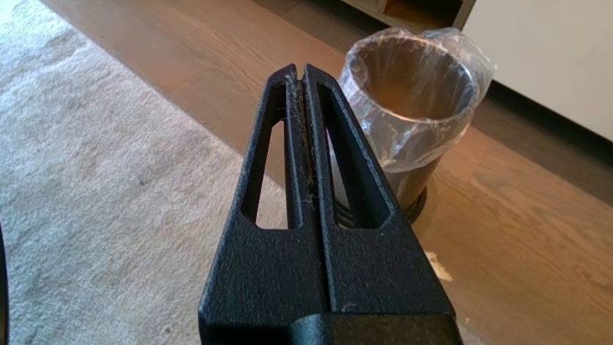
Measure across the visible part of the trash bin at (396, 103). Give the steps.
Actual span ≈ 19.6 cm
Edge pixels: (341, 72), (459, 139)
Apparent span = sqrt((459 - 341)^2 + (139 - 72)^2) = 136 px
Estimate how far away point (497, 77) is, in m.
1.039
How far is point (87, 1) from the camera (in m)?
1.330
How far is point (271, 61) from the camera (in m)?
1.211
